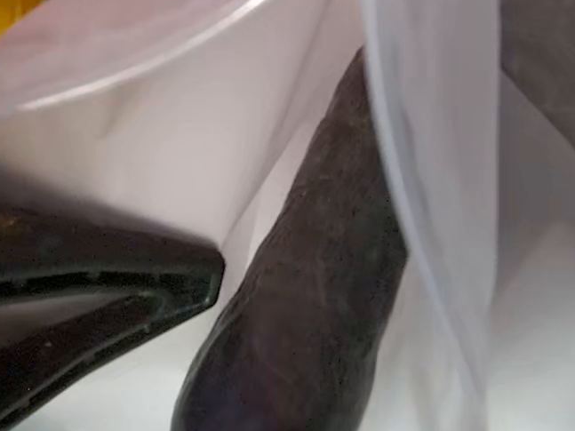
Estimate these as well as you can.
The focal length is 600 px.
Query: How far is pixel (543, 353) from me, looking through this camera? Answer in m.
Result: I'd estimate 0.170 meters.
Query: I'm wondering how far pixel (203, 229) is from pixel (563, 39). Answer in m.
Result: That's roughly 0.121 meters.
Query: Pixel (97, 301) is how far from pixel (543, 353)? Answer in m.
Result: Just about 0.120 meters.
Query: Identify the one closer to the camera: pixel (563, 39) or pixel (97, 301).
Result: That's pixel (97, 301).
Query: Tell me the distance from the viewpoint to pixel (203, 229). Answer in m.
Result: The depth is 0.142 meters.
